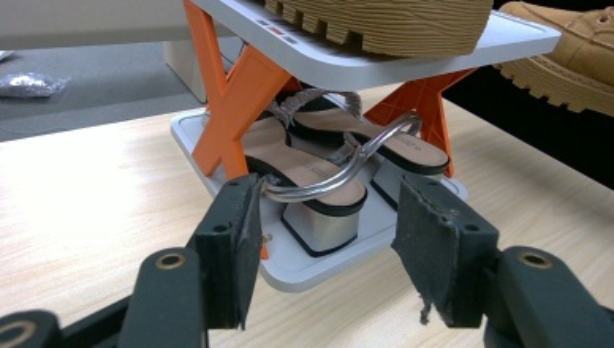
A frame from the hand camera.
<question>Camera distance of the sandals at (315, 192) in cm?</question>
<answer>21.8 centimeters</answer>
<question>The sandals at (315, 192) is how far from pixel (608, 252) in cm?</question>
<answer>32.3 centimeters</answer>
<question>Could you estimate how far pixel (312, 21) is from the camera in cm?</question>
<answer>16.5 centimeters</answer>
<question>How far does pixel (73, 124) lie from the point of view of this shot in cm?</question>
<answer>143.3 centimeters</answer>
